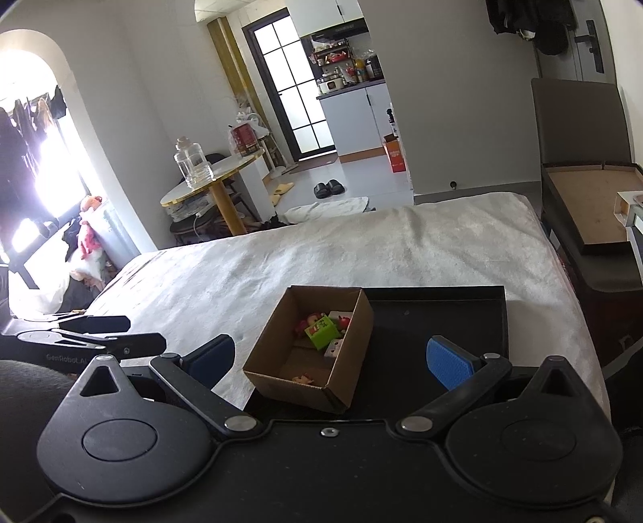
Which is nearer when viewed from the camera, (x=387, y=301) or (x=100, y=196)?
(x=387, y=301)

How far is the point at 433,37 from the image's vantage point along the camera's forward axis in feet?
3.60

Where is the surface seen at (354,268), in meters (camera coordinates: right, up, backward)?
(0.056, -0.010, -0.697)

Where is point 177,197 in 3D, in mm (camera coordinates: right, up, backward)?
(-597, 260, -1045)

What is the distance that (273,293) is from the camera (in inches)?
27.91

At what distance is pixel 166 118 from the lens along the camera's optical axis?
165.0cm

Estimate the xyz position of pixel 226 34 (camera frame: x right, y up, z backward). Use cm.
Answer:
(-112.5, 249.1, -239.9)

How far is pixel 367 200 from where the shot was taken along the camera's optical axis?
1.96 meters

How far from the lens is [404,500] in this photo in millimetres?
36

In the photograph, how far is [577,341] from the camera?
0.33 m

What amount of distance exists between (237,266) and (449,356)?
0.85m

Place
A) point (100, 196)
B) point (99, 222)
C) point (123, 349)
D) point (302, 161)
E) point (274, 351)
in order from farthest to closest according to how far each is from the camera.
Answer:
point (302, 161), point (100, 196), point (99, 222), point (274, 351), point (123, 349)

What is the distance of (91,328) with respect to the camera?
0.690 feet

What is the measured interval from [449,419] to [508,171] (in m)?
1.77

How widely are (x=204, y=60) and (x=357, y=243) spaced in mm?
1816

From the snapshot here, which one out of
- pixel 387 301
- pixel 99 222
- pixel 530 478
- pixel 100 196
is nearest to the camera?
pixel 530 478

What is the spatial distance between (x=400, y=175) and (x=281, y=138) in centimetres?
168.1

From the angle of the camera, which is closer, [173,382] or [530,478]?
[530,478]

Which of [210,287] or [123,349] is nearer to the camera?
[123,349]

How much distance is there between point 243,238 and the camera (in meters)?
1.04

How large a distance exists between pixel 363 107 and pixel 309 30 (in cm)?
92.7

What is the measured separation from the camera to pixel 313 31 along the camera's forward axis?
2129mm

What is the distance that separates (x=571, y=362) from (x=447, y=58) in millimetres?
1458
